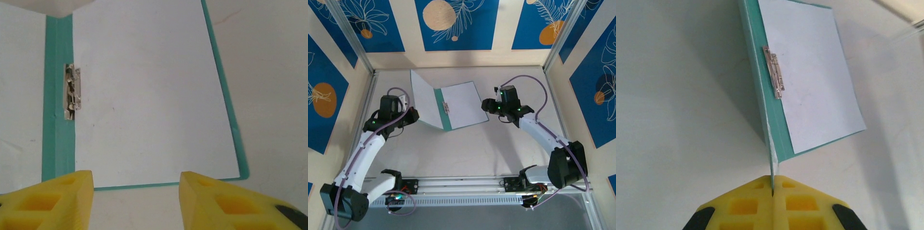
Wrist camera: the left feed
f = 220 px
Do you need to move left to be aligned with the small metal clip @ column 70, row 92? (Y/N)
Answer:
Y
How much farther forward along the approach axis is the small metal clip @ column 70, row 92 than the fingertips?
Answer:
The forward distance from the fingertips along the tool axis to the small metal clip @ column 70, row 92 is 24.7 cm.
